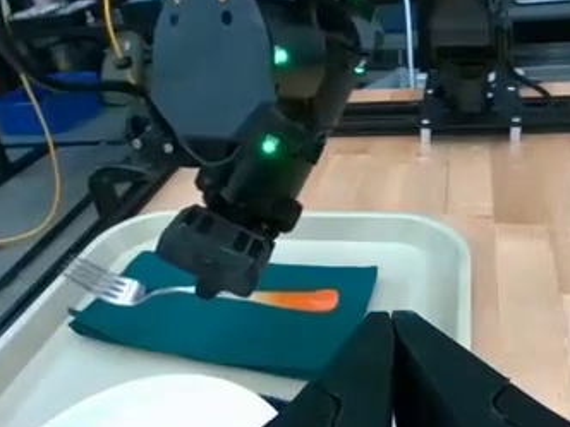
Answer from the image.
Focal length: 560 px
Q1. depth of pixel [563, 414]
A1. 33.1 cm.

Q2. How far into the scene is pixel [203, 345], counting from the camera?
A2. It's about 42.5 cm away.

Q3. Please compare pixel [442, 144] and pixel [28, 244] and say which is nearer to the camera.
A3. Pixel [442, 144], I think.

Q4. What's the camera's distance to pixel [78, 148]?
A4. It's about 336.3 cm away.

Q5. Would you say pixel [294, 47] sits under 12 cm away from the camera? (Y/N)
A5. N.

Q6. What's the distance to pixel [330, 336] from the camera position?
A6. 40.8 cm.

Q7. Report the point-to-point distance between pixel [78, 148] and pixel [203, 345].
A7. roughly 319.1 cm

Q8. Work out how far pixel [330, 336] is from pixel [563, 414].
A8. Around 16.4 cm, point to point.

